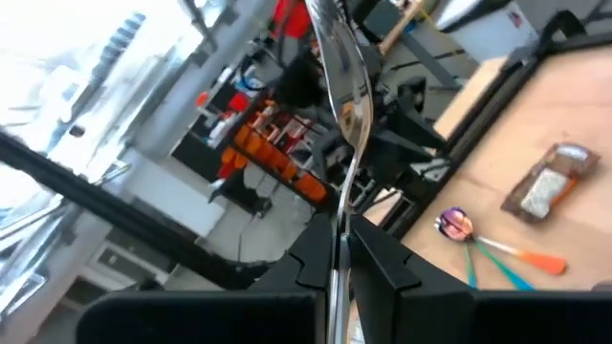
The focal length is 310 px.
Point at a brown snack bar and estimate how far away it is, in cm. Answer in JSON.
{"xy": [568, 161], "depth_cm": 41.6}
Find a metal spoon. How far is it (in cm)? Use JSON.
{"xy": [349, 89], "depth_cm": 9.9}
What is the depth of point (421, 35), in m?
2.863
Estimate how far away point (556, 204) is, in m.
0.423
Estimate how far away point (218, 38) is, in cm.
424.5
